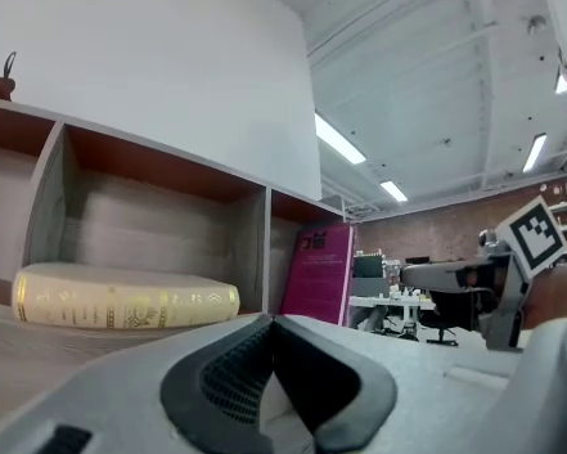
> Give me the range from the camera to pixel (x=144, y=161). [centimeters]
23
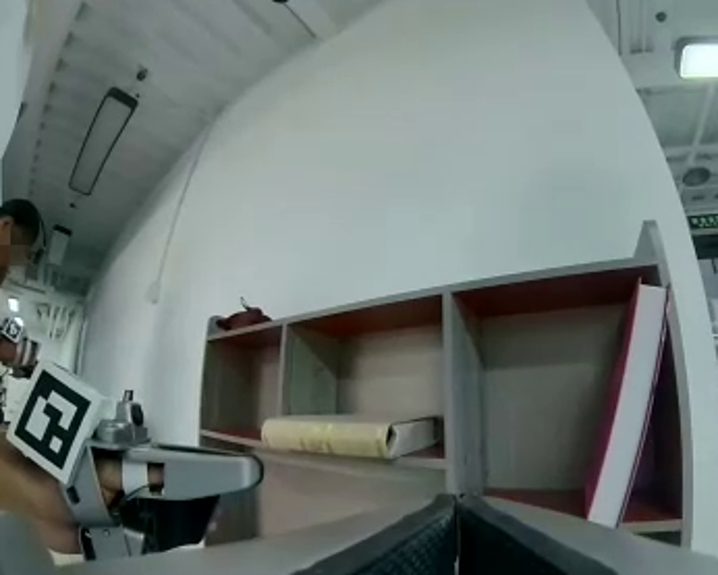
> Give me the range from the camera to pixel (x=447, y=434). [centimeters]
32
